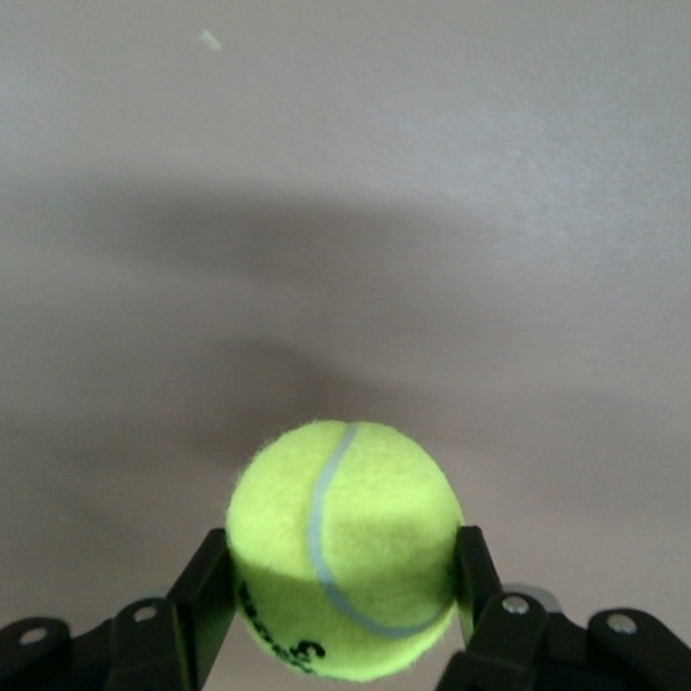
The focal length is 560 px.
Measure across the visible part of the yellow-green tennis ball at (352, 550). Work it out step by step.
True span: about 5.7 cm
Edges: (228, 536), (454, 562)
Span in the image = sqrt((454 - 228)^2 + (562 - 536)^2) = 227 px
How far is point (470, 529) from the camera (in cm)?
15.2
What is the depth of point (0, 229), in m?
0.265
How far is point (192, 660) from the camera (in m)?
0.117
